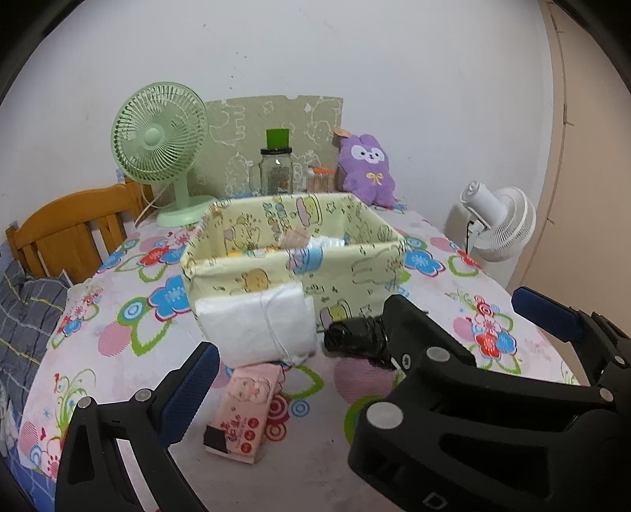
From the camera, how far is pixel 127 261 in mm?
350

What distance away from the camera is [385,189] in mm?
556

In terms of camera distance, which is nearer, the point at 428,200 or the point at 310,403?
the point at 310,403

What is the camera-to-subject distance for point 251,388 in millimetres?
178

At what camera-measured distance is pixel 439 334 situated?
68 mm

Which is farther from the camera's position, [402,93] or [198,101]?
[402,93]

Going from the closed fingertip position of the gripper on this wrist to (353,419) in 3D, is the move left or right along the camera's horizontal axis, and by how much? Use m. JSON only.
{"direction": "right", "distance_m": 0.029}

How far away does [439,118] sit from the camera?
0.591 metres

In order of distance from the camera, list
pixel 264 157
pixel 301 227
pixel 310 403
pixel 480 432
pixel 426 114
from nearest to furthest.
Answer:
pixel 480 432 → pixel 310 403 → pixel 301 227 → pixel 264 157 → pixel 426 114

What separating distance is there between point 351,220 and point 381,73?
553mm

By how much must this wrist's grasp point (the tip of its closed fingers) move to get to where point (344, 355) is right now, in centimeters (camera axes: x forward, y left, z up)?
(9.1, -2.5, -4.1)

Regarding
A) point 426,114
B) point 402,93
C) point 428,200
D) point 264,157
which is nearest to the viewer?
point 264,157

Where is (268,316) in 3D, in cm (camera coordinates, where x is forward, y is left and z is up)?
(17.6, 3.6, -3.0)

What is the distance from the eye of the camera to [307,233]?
0.322 m

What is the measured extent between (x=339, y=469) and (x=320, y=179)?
1.910 ft

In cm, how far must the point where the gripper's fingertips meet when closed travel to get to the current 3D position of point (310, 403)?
8.7

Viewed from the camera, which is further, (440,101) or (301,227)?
(440,101)

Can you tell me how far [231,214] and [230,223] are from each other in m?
0.011

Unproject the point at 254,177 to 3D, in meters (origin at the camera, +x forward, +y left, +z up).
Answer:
(0.621, 0.175, 0.272)

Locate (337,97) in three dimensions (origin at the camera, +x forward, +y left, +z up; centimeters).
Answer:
(52.9, -5.3, 48.3)

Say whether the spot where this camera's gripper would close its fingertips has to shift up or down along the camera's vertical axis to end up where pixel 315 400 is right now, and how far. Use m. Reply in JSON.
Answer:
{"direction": "down", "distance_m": 0.069}

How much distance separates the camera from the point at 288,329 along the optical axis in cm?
18.2

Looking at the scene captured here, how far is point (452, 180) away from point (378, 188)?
400 millimetres

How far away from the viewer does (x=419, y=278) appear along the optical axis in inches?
12.88

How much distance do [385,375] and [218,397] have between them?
15.0 centimetres

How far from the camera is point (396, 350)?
85mm

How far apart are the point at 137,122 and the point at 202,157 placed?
0.894 ft
